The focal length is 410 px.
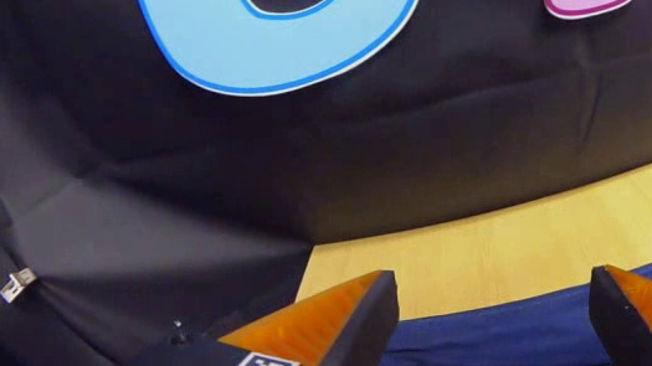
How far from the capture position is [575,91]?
0.37 meters

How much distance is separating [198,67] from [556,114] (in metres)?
0.41

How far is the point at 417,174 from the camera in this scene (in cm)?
49.6

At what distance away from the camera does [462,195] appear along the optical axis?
52.2 cm

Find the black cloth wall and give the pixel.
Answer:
(441,113)

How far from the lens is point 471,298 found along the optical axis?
46.3 centimetres

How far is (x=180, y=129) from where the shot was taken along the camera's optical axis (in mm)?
481

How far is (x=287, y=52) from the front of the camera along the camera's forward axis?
0.38 metres

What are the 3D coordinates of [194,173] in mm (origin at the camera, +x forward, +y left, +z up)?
(538, 186, 6)

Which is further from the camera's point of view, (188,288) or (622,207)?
(188,288)

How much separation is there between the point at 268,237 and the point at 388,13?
447 mm

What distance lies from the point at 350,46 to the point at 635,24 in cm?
31.3

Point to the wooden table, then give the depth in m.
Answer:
(565, 225), 0.467 m

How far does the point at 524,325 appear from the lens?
0.39m

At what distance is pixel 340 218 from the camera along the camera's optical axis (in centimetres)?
59.1

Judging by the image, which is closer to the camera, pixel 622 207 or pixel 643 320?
pixel 643 320

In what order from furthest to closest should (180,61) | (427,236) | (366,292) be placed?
1. (427,236)
2. (180,61)
3. (366,292)

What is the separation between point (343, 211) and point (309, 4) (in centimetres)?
33.1

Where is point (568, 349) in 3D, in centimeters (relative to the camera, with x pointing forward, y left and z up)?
(33.1, -22.0, -21.5)
